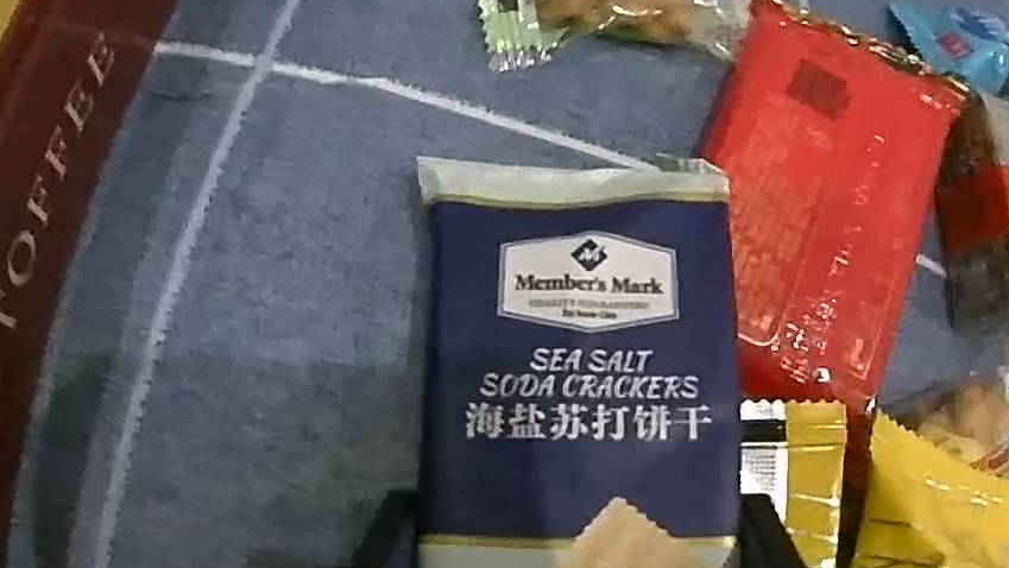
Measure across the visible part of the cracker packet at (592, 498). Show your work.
Physical size ≈ 5.0 cm
Endpoints: (423, 495), (738, 502)
Size in pixels = √((738 − 423)² + (502 − 495)²) = 315 px
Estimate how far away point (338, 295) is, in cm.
13.7
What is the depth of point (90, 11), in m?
0.10
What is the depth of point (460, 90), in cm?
15.3
